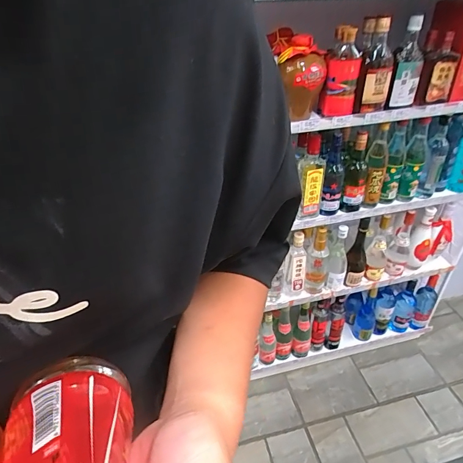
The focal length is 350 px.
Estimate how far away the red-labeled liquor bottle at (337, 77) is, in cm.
83.5
